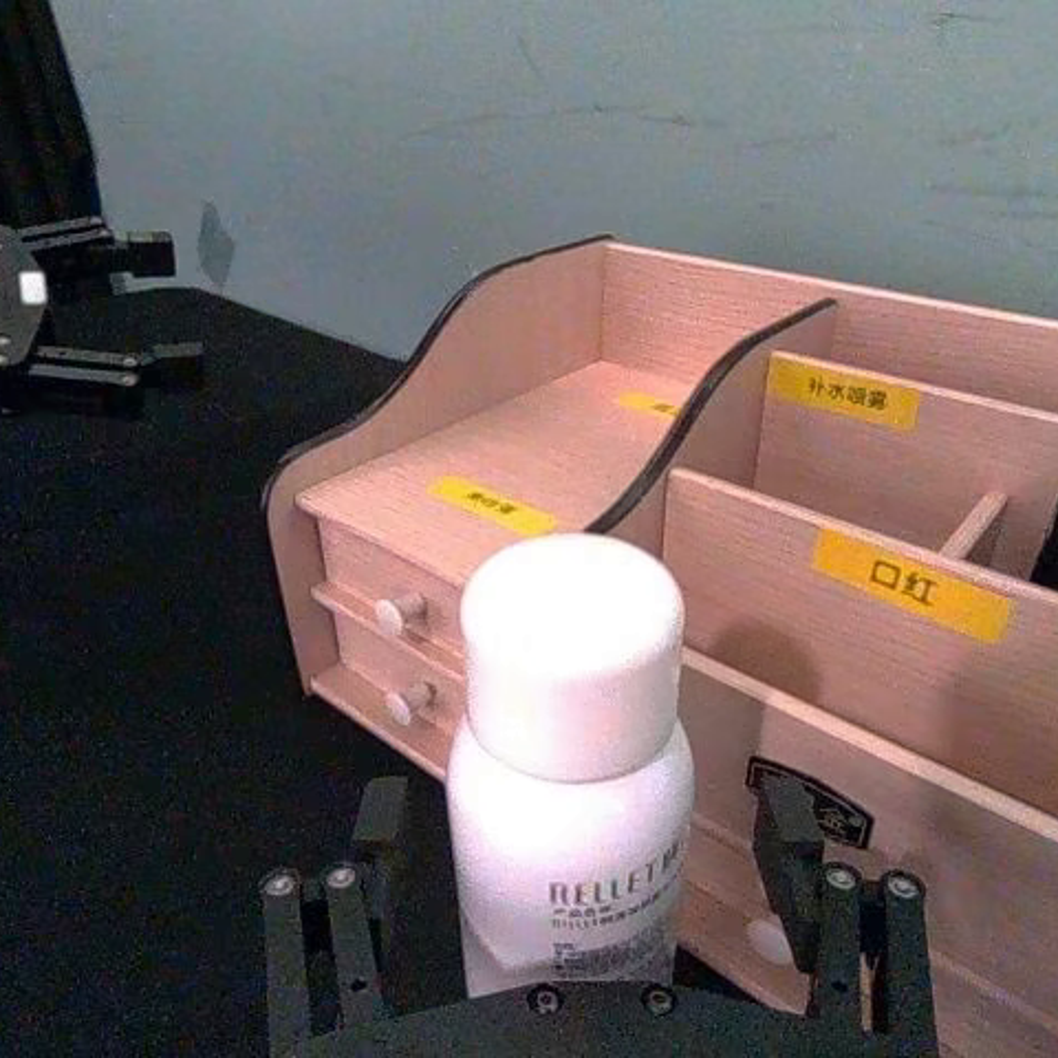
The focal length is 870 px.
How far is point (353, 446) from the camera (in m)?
0.304
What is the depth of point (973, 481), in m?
0.260
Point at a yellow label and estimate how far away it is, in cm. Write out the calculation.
Pixel: (929, 594)
Edge pixels: (815, 549), (1006, 624)
Apparent size = √((1006 − 815)² + (624 − 549)²) = 205 px
Real size ≈ 4.9 cm
Distance from the camera = focal length × real size ÷ apparent size = 870 × 4.9 ÷ 205 = 20.8 cm
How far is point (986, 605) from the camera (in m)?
0.209
